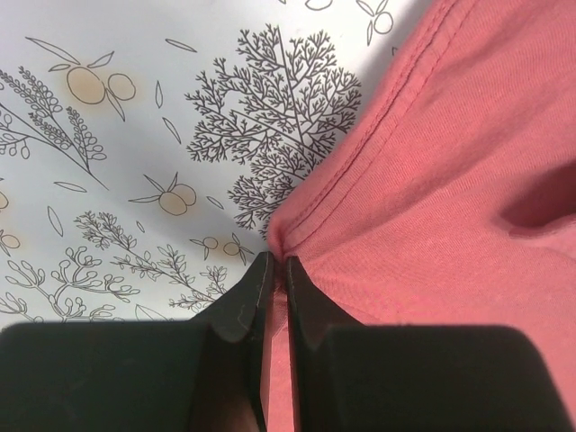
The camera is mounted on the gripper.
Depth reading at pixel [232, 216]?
Its depth is about 13.8 cm.
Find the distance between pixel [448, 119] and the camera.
It's 11.9 cm away.
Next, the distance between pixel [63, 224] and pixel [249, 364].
They're about 10.3 cm apart.
